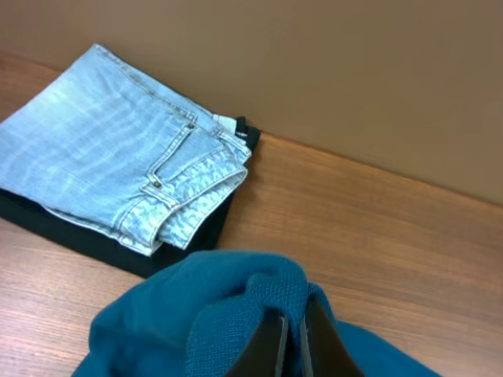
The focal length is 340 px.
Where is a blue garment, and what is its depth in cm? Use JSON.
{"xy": [110, 151], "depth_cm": 41.8}
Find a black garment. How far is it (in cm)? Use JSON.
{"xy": [7, 204], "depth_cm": 38.9}
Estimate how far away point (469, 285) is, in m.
0.532
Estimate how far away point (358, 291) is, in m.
0.474
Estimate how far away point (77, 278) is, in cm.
38.7
